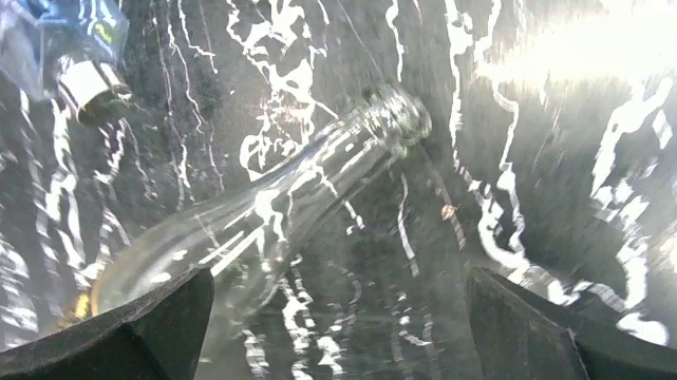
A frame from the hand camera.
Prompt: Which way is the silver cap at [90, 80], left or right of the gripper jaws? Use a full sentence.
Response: With the gripper as reference, the silver cap at [90, 80] sits to the left.

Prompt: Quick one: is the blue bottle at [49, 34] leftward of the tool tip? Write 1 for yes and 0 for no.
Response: 1

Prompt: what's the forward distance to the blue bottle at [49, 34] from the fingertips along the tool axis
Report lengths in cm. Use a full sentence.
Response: The forward distance from the fingertips along the tool axis to the blue bottle at [49, 34] is 17.6 cm.

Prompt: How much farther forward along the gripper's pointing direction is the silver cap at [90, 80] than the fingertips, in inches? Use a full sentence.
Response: The fingertips would draw level with the silver cap at [90, 80] after a forward move of 5.5 in.

